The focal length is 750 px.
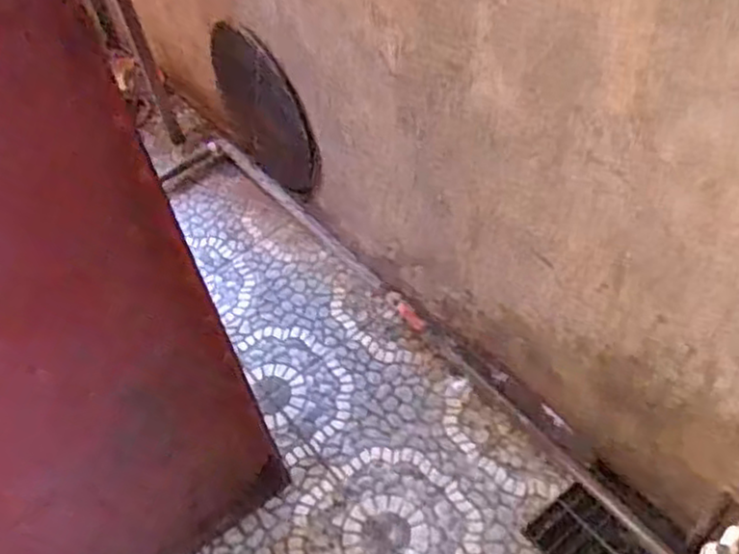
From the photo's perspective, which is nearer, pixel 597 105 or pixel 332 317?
pixel 597 105

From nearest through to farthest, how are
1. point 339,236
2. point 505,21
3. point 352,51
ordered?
point 505,21, point 352,51, point 339,236

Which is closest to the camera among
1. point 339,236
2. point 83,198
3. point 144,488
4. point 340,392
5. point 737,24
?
point 737,24

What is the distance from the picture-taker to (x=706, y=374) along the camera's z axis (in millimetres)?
1071

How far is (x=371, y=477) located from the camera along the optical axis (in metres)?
1.490

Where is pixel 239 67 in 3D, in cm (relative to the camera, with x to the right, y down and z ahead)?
(-31.8, -51.2, 185.0)

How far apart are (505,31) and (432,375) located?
0.810m

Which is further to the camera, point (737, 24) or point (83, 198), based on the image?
point (83, 198)

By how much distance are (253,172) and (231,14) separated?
409mm

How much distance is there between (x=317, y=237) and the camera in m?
1.854

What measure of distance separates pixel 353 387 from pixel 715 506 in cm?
72.9

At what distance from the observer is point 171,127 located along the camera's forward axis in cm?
212.7

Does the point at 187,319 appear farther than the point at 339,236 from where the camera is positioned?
No

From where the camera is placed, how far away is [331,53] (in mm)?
1460

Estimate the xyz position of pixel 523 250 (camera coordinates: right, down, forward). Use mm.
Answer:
(265, -46, 1294)

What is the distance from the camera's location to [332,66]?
148.8 centimetres

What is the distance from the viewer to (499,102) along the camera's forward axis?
1.129m

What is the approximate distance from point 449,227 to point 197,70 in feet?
3.430

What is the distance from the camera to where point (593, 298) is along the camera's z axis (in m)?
1.216

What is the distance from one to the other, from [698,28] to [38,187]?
2.476ft

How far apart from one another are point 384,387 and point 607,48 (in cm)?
90.7

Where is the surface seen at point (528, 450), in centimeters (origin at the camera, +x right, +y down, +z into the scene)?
(31.8, 34.7, 150.5)

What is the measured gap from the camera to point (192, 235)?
1877 mm
